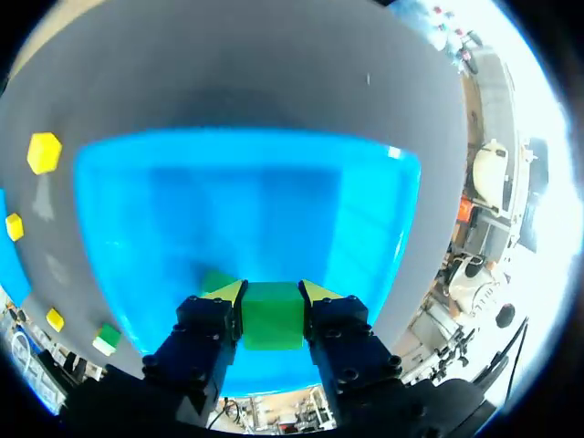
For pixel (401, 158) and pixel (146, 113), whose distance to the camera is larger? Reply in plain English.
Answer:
Pixel (146, 113), it's more distant.
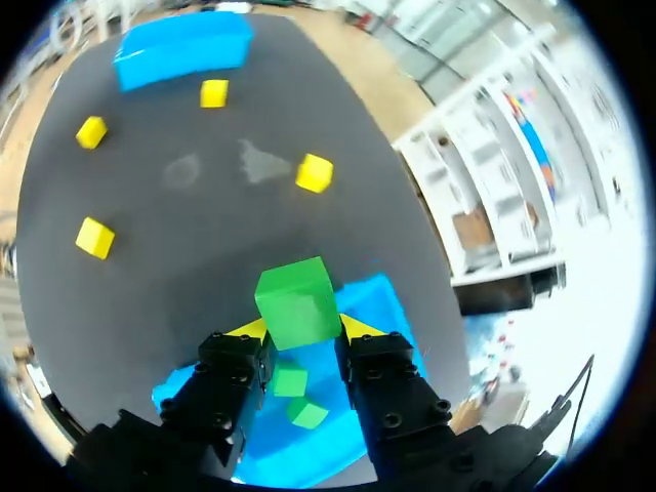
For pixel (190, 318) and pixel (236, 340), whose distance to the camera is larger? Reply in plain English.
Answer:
Pixel (190, 318), it's more distant.
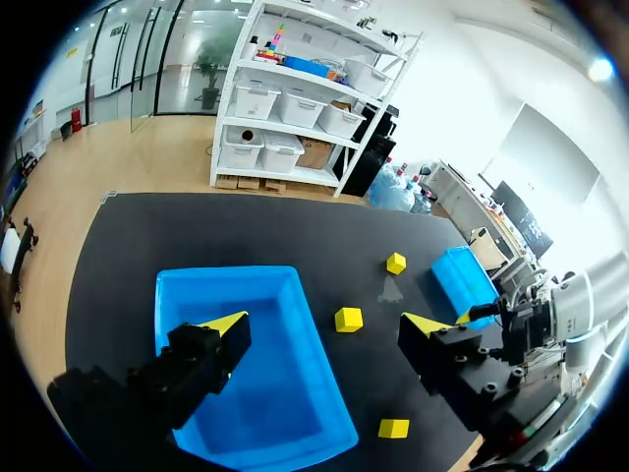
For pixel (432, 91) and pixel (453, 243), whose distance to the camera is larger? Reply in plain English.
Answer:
Pixel (432, 91), it's more distant.
